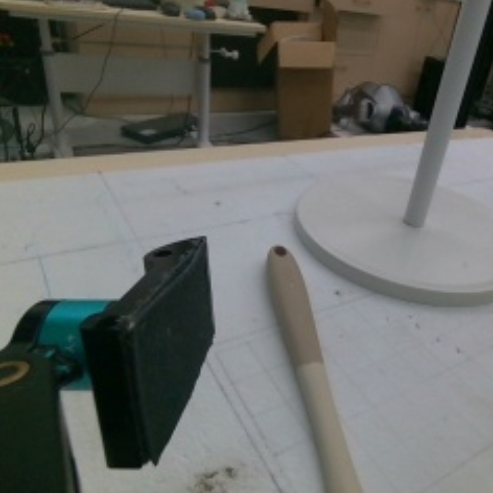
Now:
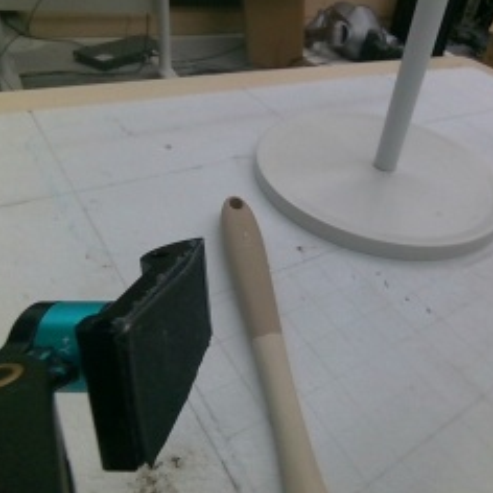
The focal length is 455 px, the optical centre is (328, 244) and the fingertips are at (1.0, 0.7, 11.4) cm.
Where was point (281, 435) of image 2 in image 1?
[324, 454]
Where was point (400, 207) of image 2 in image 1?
[428, 258]
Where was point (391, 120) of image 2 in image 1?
[419, 182]
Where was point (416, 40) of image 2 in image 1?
[441, 111]
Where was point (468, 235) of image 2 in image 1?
out of view
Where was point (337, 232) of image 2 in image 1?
[370, 278]
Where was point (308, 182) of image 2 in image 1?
[344, 235]
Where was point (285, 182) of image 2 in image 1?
[323, 234]
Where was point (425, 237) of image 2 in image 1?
[453, 284]
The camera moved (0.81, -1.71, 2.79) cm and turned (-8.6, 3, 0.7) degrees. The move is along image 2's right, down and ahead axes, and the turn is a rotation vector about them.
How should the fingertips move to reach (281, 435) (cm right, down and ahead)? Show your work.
Same point in image 1: (324, 454)
Lens distortion: small
With the camera's turn undone = (324, 454) rotated by (8.6, -3, -0.7) degrees = (303, 376)
Disparity in y = 376 − 435 = -59 px
Pixels from centre = 376 − 244 = 132 px
Depth = (focal length × move down − pixels from centre × move ahead) / disparity = (455 × (-1.71) − 132 × 2.79) / (-59) = (-778.05 − 368.28) / (-59) = -1146.33 / (-59) = 19.4 cm
Right of the camera = (x − centre x) × depth / focal length = (281 − 328) × 19.4 / 455 = -2.0 cm
Down from the camera = (y − centre y) × depth / focal length = (435 − 244) × 19.4 / 455 = 8.1 cm
From the fingertips = (right, down, depth) − fingertips = (-2.0, 8.1, 19.4) − (1.0, 0.7, 11.4) = (-3.0, 7.4, 8.0) cm
Between the fingers? no
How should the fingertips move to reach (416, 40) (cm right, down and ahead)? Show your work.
Same point in image 1: (441, 111)
Lens distortion: small
With the camera's turn undone = (441, 111) rotated by (8.6, -3, -0.7) degrees = (420, 34)
Disparity in y = 34 − 40 = -6 px, too small to triangulate
Depth ≈ 30.7 cm
Right of the camera = (x − centre x) × depth / focal length = (416 − 328) × 30.7 / 455 = 5.9 cm
Down from the camera = (y − centre y) × depth / focal length = (40 − 244) × 30.7 / 455 = -13.8 cm
From the fingertips = (right, down, depth) − fingertips = (5.9, -13.8, 30.7) − (1.0, 0.7, 11.4) = (4.9, -14.5, 19.3) cm
Between the fingers? no
